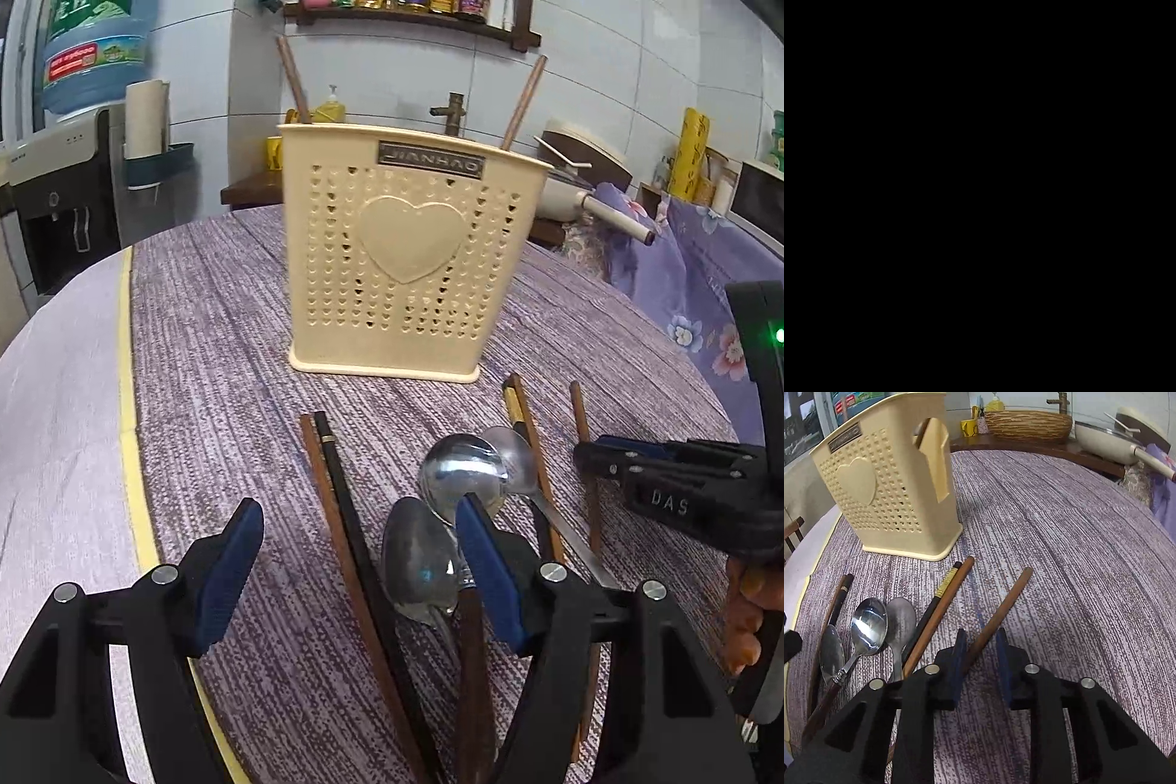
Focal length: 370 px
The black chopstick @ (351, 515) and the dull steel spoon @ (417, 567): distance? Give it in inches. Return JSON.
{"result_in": 1.7}
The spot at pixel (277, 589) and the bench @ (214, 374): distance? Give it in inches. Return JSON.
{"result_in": 5.9}
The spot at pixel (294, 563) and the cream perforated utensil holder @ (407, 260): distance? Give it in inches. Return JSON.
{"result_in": 6.3}
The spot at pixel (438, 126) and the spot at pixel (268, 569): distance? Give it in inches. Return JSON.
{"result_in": 48.5}
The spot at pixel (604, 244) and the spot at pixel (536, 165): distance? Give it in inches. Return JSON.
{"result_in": 29.4}
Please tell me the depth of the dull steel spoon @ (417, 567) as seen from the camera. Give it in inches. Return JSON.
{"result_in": 5.3}
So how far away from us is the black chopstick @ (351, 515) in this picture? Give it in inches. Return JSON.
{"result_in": 6.5}
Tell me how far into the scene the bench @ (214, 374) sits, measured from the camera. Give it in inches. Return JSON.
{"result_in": 8.8}
